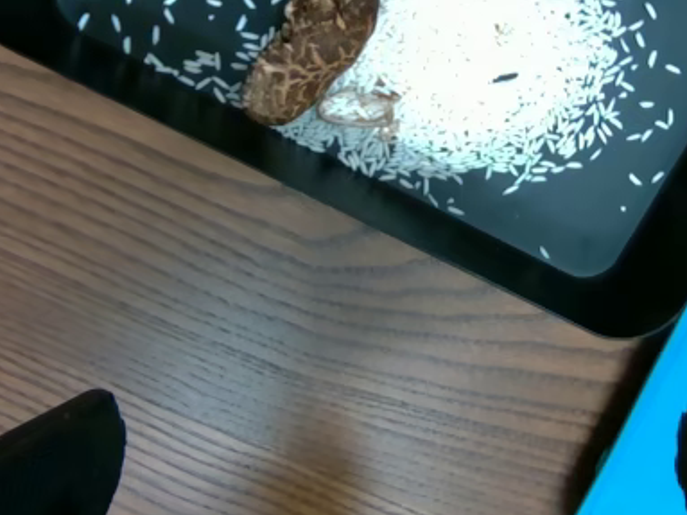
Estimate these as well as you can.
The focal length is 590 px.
- Can you confirm the jaws are lined up with the black tray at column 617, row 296 to within 50 millimetres?
- no
- Along the approach axis, how far is the black tray ahead of the jaws? In millimetres, please.
- 133 millimetres
- What's the fingertip-to-target distance if the target is the brown food scrap? In millimetres, please.
- 144 millimetres
